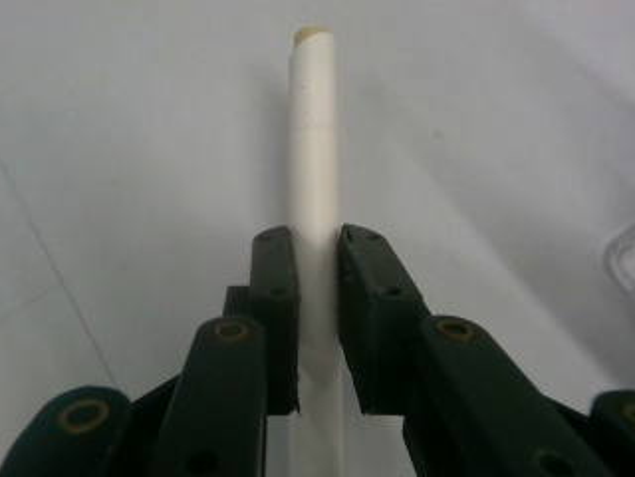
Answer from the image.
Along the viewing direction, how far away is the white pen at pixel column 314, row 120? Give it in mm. The depth of the white pen at pixel column 314, row 120 is 94 mm.
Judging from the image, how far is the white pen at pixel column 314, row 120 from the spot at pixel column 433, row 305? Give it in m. As the crow flies, the white pen at pixel column 314, row 120 to the spot at pixel column 433, row 305 is 0.066 m.
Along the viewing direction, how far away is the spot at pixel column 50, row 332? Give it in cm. In camera coordinates, the spot at pixel column 50, row 332 has a depth of 12.1 cm.
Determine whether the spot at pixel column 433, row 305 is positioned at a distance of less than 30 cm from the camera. Yes
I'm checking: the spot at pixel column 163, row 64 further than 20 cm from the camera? No
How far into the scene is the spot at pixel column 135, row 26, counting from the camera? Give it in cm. In this image, the depth of the spot at pixel column 135, row 26 is roughly 15.0 cm.
